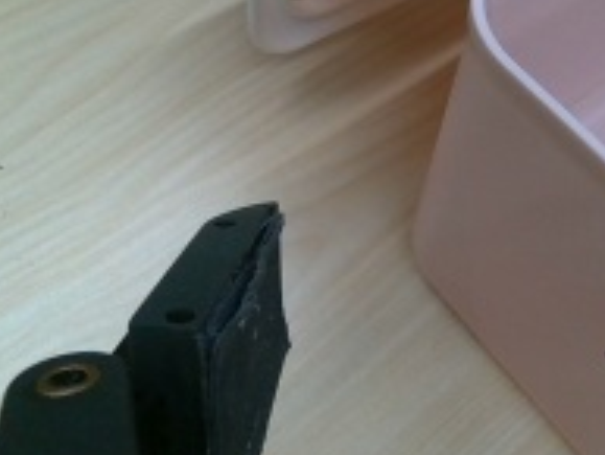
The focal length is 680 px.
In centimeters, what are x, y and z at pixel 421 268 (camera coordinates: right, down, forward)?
(4.4, 1.5, 24.6)

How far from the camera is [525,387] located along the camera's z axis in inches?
8.79

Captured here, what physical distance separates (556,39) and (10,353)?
8.14 inches

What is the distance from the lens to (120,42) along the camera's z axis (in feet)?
0.995

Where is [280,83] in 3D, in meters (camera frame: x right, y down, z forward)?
(-0.008, -0.061, 0.294)

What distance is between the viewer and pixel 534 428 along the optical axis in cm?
22.7

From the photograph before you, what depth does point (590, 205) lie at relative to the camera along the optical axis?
14.1 centimetres

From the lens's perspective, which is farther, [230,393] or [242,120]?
[242,120]

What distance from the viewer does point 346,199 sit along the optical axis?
0.881 ft

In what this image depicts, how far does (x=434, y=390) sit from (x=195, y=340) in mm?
178

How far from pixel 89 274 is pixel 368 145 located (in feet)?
0.383

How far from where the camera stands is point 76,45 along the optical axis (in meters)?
0.301

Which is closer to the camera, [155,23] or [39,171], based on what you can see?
[39,171]

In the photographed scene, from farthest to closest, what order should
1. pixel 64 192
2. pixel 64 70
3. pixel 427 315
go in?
pixel 64 70
pixel 64 192
pixel 427 315

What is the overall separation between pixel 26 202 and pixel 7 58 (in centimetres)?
7.1

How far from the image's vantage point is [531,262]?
6.99 inches

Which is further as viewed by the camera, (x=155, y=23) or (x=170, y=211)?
(x=155, y=23)

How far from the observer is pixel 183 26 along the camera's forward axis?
308 millimetres

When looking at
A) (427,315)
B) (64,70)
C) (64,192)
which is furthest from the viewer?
(64,70)

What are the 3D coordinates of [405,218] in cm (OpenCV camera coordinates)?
(4.1, -0.4, 26.5)

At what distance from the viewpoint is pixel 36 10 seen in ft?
1.017

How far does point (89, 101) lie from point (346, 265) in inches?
4.90

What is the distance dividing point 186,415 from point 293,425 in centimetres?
16.3
